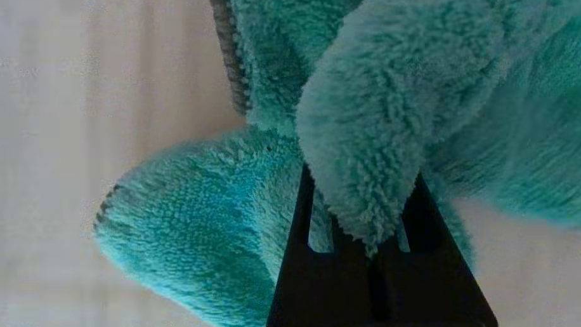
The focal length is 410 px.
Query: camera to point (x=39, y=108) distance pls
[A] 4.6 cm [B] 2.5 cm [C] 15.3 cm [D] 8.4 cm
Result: C
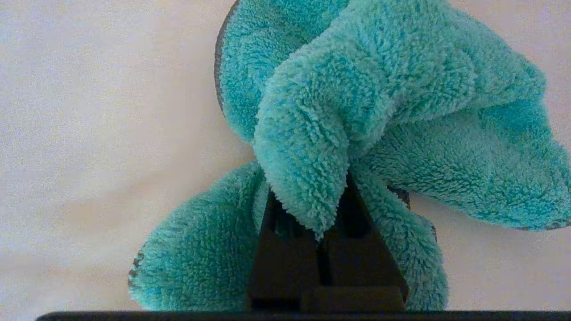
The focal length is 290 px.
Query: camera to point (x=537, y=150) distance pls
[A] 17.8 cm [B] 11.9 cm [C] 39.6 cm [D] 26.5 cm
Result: B
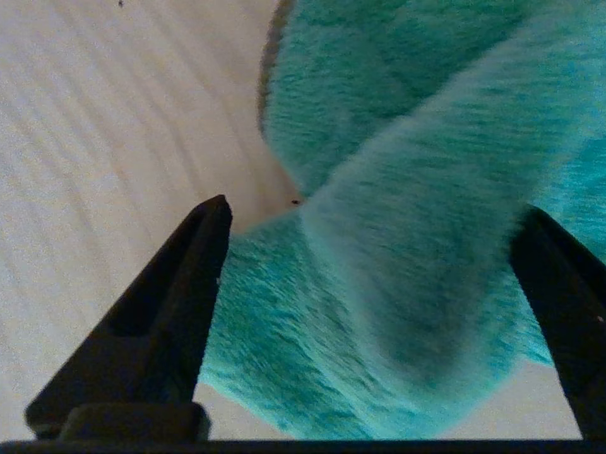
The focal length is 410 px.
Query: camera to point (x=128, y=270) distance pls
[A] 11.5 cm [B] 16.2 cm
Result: B
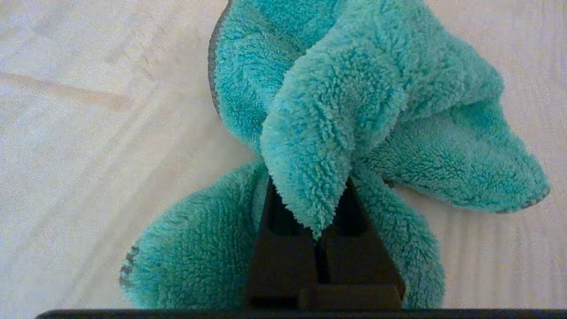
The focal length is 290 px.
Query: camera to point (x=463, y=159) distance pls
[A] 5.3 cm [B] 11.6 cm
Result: B
